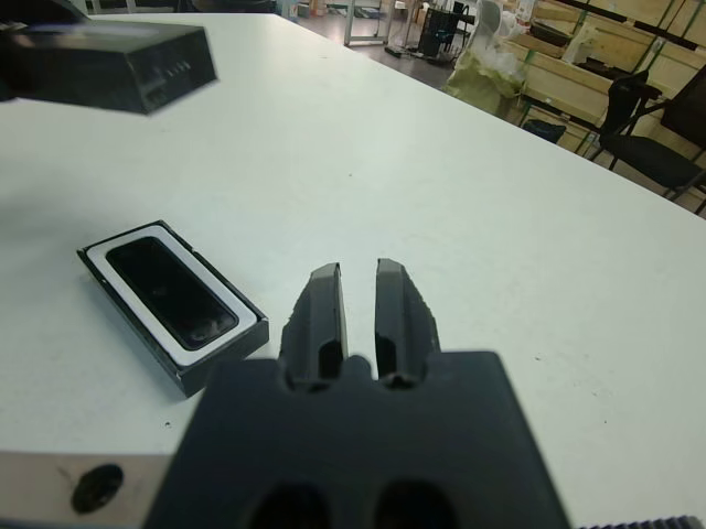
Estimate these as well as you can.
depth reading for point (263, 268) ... 23 cm
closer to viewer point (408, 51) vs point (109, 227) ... point (109, 227)
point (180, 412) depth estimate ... 15 cm
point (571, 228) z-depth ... 35 cm
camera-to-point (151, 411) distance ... 15 cm
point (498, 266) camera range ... 28 cm
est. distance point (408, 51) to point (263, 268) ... 449 cm
